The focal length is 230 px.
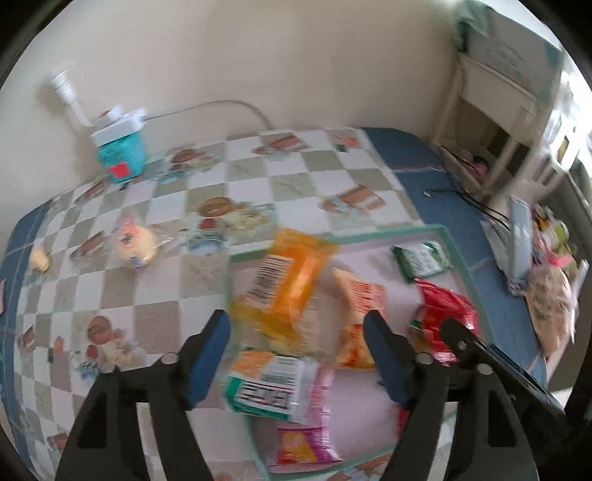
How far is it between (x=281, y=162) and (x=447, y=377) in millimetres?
375

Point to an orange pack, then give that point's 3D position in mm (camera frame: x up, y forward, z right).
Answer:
(287, 281), at (-22, 183, -6)

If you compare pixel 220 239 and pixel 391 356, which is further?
pixel 220 239

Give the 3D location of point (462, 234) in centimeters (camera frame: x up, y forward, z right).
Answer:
(3.4, 30.9, 28.4)

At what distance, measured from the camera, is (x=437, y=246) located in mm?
256

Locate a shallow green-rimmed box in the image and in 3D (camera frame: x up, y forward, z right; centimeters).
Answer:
[446,238], at (2.2, 26.9, 21.4)

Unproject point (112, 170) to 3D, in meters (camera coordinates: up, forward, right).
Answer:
(0.161, 0.310, -0.352)

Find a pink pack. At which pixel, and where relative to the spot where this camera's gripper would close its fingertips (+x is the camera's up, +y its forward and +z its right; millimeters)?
(303, 437), offset (-110, 6, 7)

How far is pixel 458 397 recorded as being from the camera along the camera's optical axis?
0.059 meters

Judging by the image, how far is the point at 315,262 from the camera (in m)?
0.202

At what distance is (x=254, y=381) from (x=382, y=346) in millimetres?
113

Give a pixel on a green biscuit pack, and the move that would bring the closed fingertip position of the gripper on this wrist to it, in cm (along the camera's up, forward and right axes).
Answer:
[422,259], offset (2.8, 11.5, 15.4)

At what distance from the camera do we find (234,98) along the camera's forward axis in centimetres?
34.9

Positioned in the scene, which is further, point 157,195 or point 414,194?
point 414,194

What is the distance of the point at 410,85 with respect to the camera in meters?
0.372

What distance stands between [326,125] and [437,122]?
343mm

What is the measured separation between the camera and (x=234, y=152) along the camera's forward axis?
0.379m

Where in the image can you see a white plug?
(117, 129)

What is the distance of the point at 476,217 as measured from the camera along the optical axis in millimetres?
336

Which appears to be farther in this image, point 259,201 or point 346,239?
point 259,201

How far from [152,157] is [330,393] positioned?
51.2 cm

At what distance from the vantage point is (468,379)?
6.0 cm
